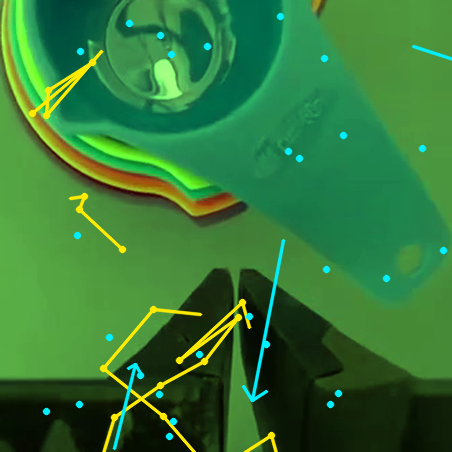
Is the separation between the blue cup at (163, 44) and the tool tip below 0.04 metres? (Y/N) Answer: N
